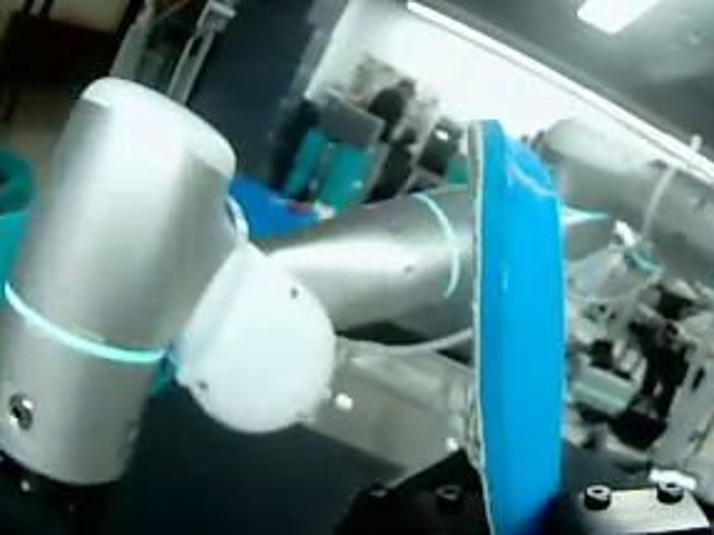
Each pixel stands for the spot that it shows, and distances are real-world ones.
What distance separates the spot at (237, 289) from the spot at (630, 88)?
493 cm
How much depth separates the spot at (309, 63) from the spot at (165, 75)?
199 cm
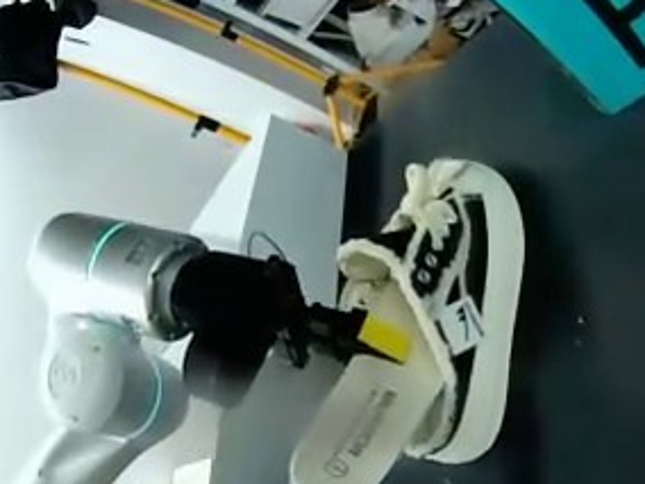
What distance separates the insole at (350, 441) from the shoe at (464, 285)?
14 cm
How much depth separates the spot at (537, 294) from the spot at (264, 480)?
26 cm
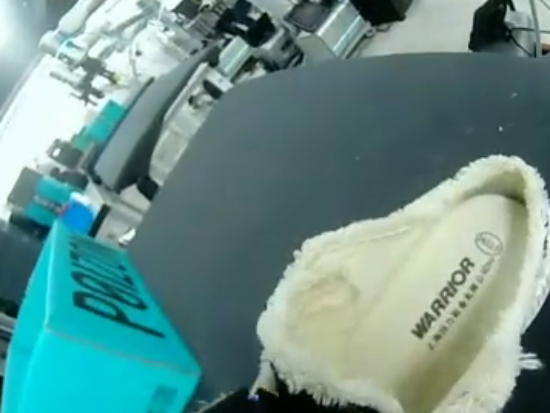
What distance separates the spot at (93, 196) from the shoebox at (80, 378)?
144 cm
How much depth separates the spot at (59, 369) from the spot at (224, 235)?
19 cm
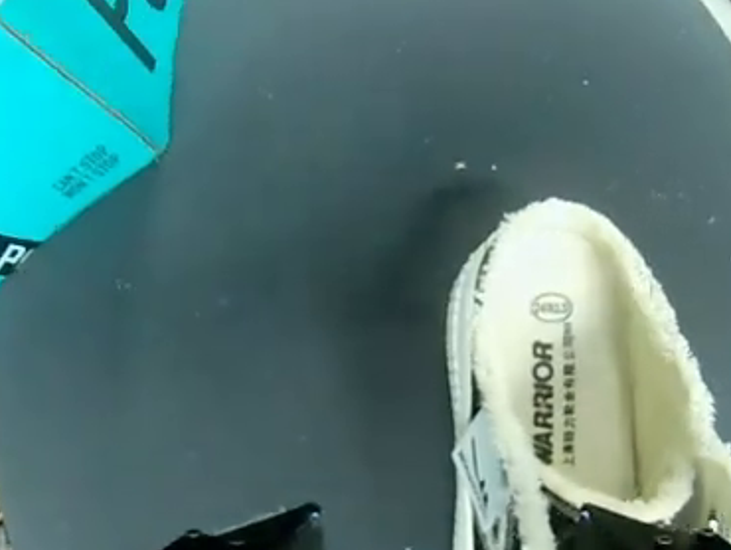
What distance separates the spot at (658, 121) from the shoe at (585, 454)?
19 cm
